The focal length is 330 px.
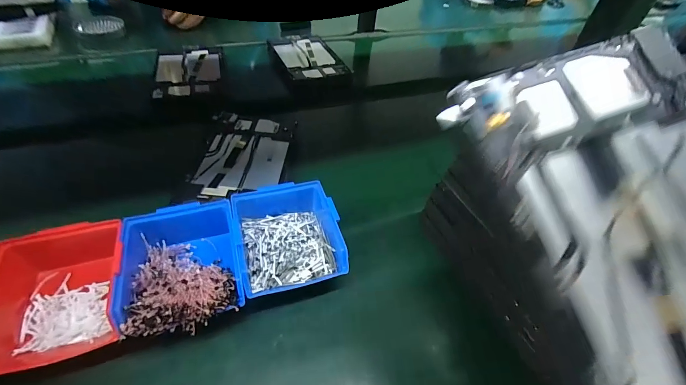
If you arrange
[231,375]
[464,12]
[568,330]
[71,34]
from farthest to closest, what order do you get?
[464,12]
[71,34]
[231,375]
[568,330]

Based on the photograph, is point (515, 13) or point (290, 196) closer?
point (290, 196)

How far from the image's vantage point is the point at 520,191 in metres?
0.189

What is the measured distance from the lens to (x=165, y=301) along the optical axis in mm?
332

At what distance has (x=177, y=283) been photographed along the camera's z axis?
1.159 ft

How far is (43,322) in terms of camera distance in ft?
1.153

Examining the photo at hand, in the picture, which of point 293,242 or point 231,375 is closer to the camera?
point 231,375

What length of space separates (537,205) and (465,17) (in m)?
1.506

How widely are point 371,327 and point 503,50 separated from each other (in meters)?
1.621

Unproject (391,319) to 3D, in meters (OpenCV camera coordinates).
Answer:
(0.057, 0.148, 0.379)

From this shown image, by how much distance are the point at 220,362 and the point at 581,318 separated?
0.332m

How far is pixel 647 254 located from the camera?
176 millimetres

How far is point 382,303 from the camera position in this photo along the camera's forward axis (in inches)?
15.39

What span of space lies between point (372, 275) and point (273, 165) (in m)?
0.248

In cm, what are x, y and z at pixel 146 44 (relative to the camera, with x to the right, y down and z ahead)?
(-55.0, -41.4, 90.9)

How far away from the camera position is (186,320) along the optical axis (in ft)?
1.053

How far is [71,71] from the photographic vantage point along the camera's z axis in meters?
1.009

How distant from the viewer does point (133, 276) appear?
0.361m

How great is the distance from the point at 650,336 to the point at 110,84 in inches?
54.68

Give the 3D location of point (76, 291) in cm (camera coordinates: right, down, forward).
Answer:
(-30.7, 11.4, 37.5)

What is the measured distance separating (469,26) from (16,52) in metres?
1.543

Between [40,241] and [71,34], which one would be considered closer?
[40,241]

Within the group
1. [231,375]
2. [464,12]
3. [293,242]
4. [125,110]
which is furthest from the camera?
[464,12]
